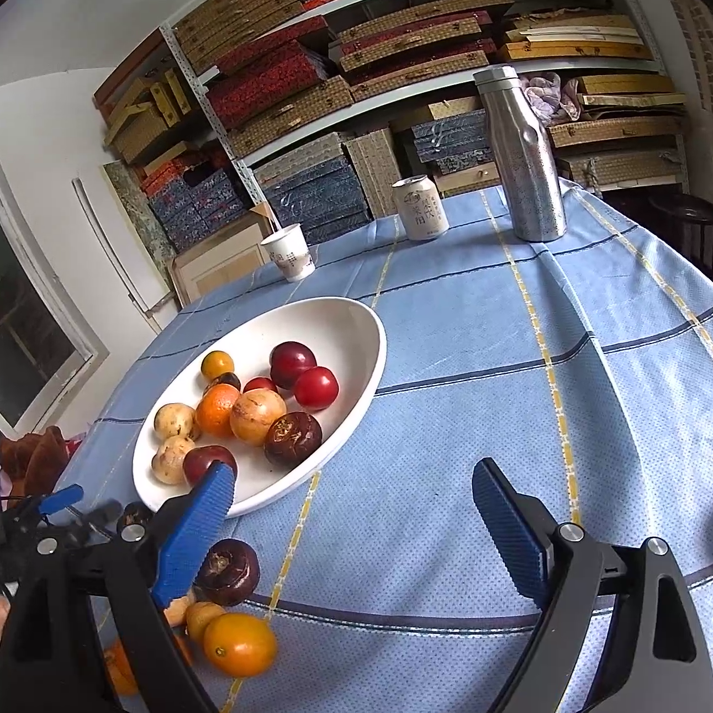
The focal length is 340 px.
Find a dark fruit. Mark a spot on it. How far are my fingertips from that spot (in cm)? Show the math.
Where the fingertips would meet: at (358, 464), depth ~ 12.9 cm
Dark fruit: at (295, 434), depth ~ 21.3 cm
Ahead = object depth - fingertip depth = 21.3 - 12.9 = 8.4 cm
Right of the fingertips ~ -3.9 cm
Down from the fingertips ~ 0.4 cm
Distance = sqrt(ahead**2 + right**2 + down**2) = sqrt(8.4**2 + (-3.9)**2 + 0.4**2) = 9.3 cm
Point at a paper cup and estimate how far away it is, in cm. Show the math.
Position in the image: (286, 245)
Edges: (275, 263), (306, 244)
Apparent size = sqrt((306 - 275)**2 + (263 - 244)**2) = 36 px
Physical size ~ 5.9 cm
Distance = focal length * physical size / apparent size = 340 * 5.9 / 36 = 55.7 cm
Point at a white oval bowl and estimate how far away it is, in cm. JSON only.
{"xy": [344, 332], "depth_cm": 31.3}
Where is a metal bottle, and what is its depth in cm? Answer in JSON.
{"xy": [516, 136], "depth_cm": 26.9}
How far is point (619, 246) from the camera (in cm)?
25.5
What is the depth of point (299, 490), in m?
0.217
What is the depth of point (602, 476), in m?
0.130
